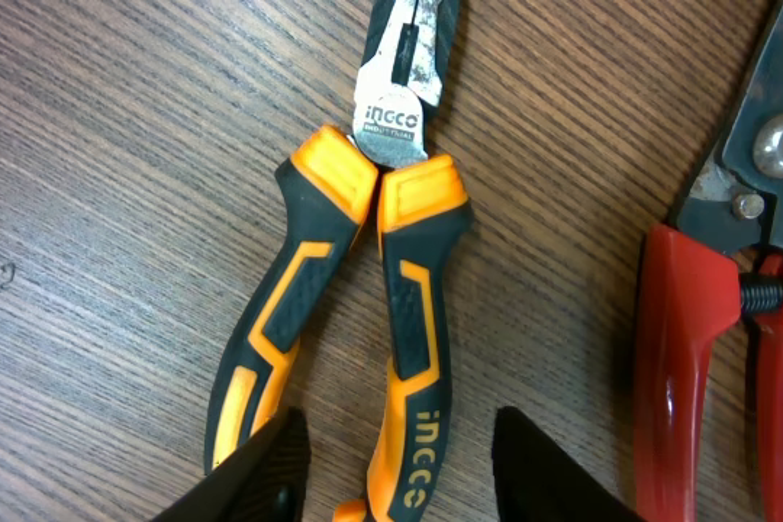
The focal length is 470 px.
Relative to the jaws, the side-to-side position of the red-handled pliers at (763, 202) is 0.081 metres to the right.
For the fingertips to be even with the yellow-handled pliers at (328, 176), the arm must advance 0.022 metres.
In the wrist camera view, aligning the jaws with the yellow-handled pliers at (328, 176) takes a move of 0.015 metres to the left and 0.046 metres up.
In the wrist camera image, pointing straight at the red-handled pliers at (763, 202) requires the gripper to move up.
